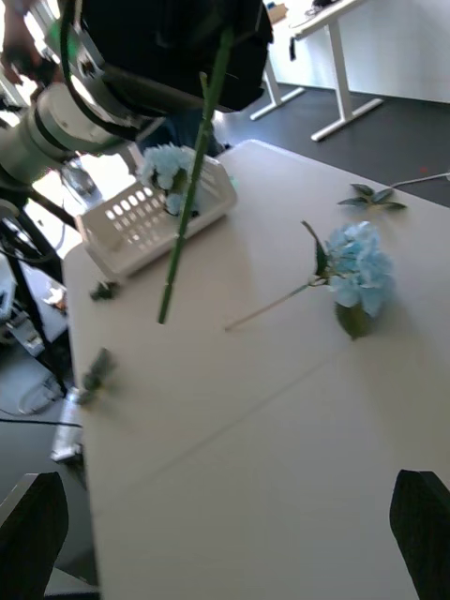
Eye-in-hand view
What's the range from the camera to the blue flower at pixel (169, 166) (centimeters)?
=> 88.5
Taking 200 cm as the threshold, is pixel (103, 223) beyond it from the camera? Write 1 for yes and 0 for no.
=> 0
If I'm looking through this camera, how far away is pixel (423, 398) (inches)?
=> 16.9
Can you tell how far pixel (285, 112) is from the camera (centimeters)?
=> 330.6
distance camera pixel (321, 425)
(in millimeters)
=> 456
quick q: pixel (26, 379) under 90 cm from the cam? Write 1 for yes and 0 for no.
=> 0
